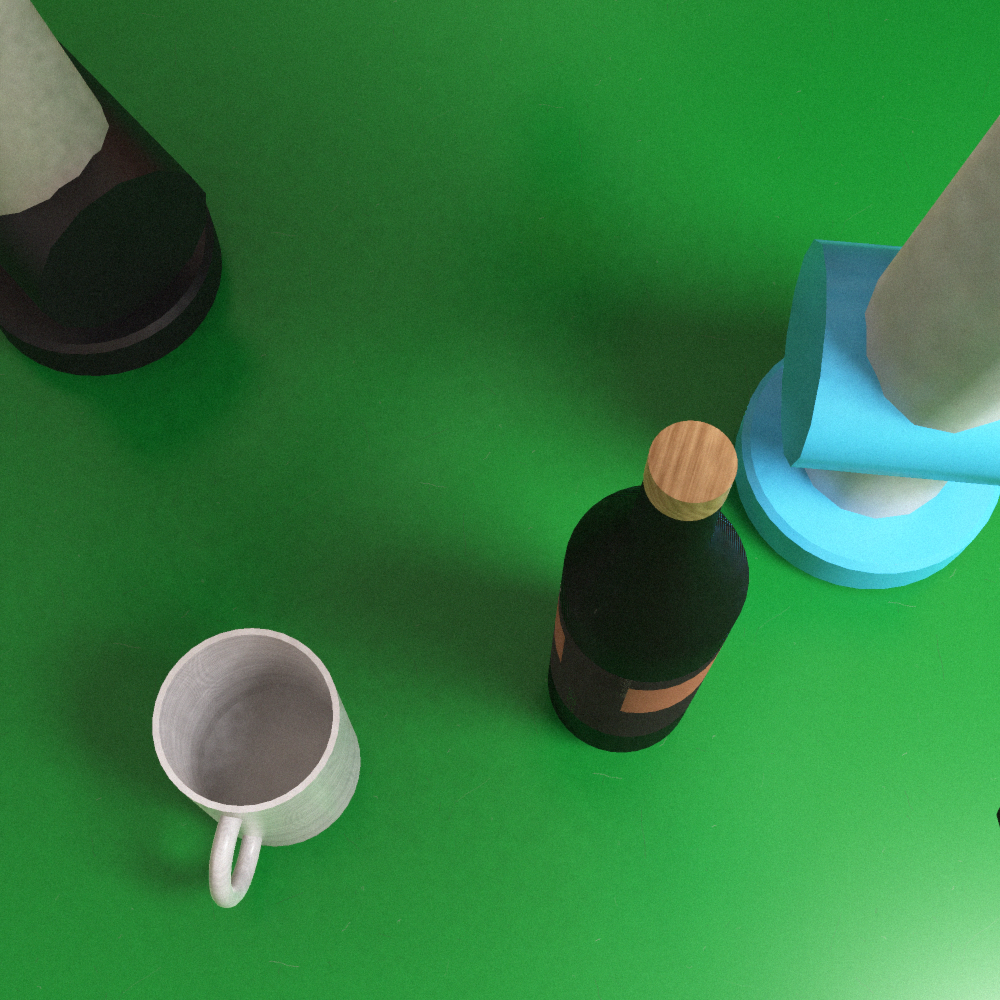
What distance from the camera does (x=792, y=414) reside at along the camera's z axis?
692 millimetres

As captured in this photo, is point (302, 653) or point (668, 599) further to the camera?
point (302, 653)

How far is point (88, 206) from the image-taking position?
0.69 metres

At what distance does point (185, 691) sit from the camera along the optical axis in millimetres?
673

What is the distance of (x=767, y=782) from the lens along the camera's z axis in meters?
0.74

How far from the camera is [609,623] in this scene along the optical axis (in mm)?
564

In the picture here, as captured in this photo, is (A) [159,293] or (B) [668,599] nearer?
(B) [668,599]

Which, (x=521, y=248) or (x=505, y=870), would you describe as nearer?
(x=505, y=870)

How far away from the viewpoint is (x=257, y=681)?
2.400ft

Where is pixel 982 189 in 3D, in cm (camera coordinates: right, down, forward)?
(15.9, -10.2, 46.9)

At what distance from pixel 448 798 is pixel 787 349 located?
28.8cm

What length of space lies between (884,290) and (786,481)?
0.607ft

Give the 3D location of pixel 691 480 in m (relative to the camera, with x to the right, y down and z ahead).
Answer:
(0.064, -0.006, 0.475)

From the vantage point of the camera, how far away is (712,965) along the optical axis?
70.6 cm

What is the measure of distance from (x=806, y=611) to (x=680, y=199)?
267 mm

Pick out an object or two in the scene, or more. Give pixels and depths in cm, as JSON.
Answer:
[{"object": "bottle", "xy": [648, 594], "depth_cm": 54.4}]

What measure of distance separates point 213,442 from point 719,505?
401 millimetres

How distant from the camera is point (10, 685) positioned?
755 millimetres
